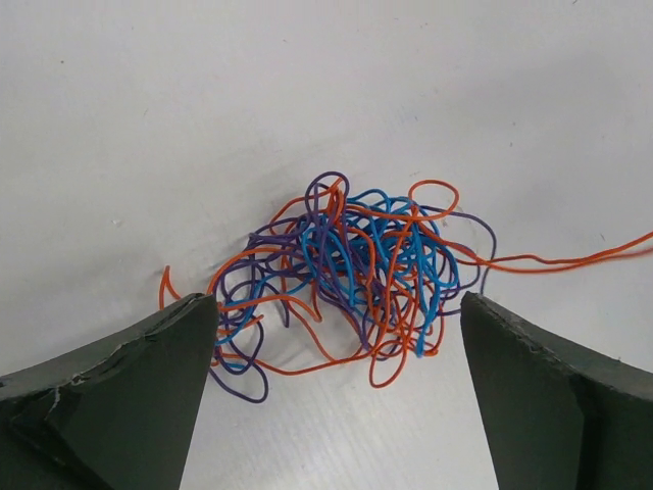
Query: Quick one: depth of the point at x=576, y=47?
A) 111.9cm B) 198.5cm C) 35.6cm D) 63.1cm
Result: C
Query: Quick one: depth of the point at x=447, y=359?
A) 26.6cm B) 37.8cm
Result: A
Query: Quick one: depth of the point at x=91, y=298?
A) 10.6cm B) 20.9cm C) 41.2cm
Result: B
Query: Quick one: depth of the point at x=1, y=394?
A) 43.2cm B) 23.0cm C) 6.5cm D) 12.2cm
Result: C
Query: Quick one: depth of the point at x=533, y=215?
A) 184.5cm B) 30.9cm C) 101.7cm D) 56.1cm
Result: B
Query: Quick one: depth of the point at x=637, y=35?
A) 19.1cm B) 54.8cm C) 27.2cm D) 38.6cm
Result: D
